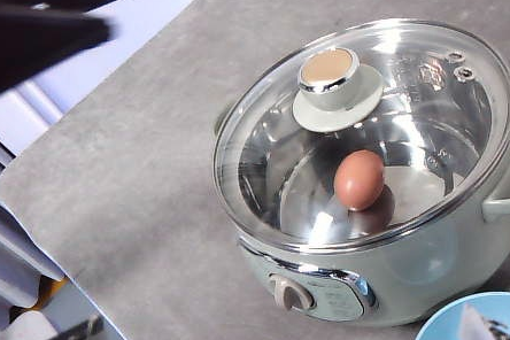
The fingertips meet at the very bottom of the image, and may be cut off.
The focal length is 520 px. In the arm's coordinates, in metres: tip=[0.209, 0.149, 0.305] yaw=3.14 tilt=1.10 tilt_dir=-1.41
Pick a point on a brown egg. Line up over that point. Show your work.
Brown egg: at (358, 179)
Spot straight below the gripper: below the picture
Gap right in the picture ≈ 0.001 m
Gap up in the picture ≈ 0.242 m
Picture right, in the arm's axes = (cos(yaw), sin(yaw)) = (cos(3.14), sin(3.14)) = (-1.000, 0.002)
Picture up, in the arm's axes = (-sin(yaw), cos(yaw)) = (-0.002, -1.000)
Move = gap right × picture right + gap up × picture up = 0.001 × (-1.000, 0.002) + 0.242 × (-0.002, -1.000) = (-0.001, -0.242) m
Goal = tip + move = (0.209, 0.149) + (-0.001, -0.242) = (0.208, -0.093) m
Length of the move = √((-0.001)² + (-0.242)²) = 0.242 m
Lined up already (within 0.02 m)? 0.242 ≥ 0.02, so no
